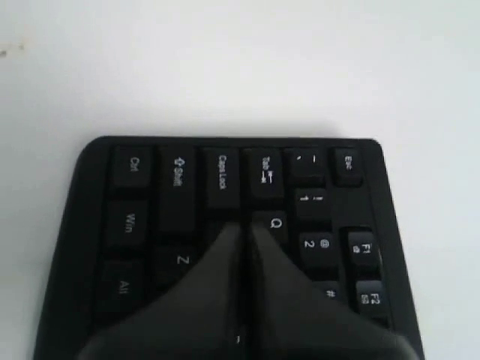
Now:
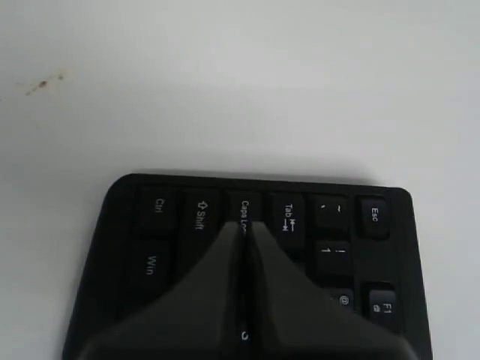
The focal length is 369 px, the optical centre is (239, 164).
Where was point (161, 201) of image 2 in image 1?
[136, 160]
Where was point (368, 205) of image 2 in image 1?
[342, 155]
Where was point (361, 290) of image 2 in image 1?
[340, 235]
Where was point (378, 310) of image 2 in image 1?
[357, 251]
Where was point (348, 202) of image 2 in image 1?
[322, 153]
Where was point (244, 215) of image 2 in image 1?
[222, 170]
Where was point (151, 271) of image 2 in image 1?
[130, 229]
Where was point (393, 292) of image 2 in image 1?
[370, 233]
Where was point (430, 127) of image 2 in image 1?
[393, 87]
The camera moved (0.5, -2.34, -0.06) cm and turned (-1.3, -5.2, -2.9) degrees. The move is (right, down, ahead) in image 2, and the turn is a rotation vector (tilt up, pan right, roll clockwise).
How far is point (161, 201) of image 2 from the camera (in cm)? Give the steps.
Same point in image 1: (136, 160)
Lens distortion: small
Corrected for the turn = (136, 160) rotated by (1.3, 5.2, 2.9) degrees = (172, 148)
Parallax in y = 148 − 201 = -53 px
Pixels from centre = 148 − 164 = -16 px
Depth = (focal length × move down − pixels from centre × move ahead) ÷ parallax = (369 × (-2.34) − (-16) × (-0.06)) ÷ (-53) = (-863.46 − 0.96) ÷ (-53) = -864.42 ÷ (-53) = 16.3 cm
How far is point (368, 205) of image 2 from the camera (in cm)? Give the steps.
Same point in image 1: (342, 155)
Lens distortion: small
Corrected for the turn = (342, 155) rotated by (1.3, 5.2, 2.9) degrees = (380, 152)
Parallax in y = 152 − 205 = -53 px
Pixels from centre = 152 − 164 = -12 px
Depth = (focal length × move down − pixels from centre × move ahead) ÷ parallax = (369 × (-2.34) − (-12) × (-0.06)) ÷ (-53) = (-863.46 − 0.72) ÷ (-53) = -864.18 ÷ (-53) = 16.3 cm
